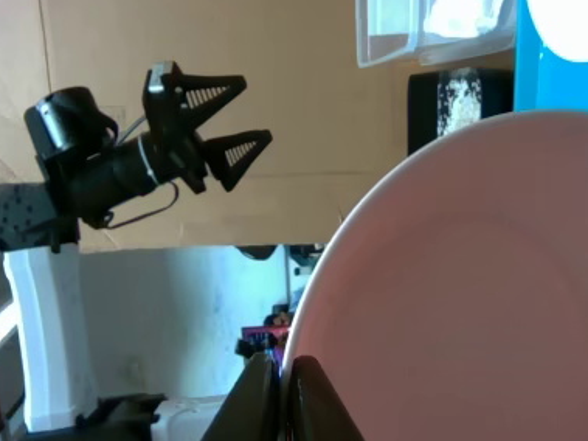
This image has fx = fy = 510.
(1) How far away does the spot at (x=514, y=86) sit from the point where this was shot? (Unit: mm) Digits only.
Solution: 434
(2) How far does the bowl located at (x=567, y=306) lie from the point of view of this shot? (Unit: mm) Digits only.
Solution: 133
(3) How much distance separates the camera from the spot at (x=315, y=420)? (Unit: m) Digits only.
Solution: 0.068
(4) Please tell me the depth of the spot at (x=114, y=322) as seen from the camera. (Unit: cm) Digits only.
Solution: 398.8
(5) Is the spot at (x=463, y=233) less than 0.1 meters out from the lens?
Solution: no
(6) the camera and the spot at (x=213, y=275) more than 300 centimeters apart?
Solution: yes
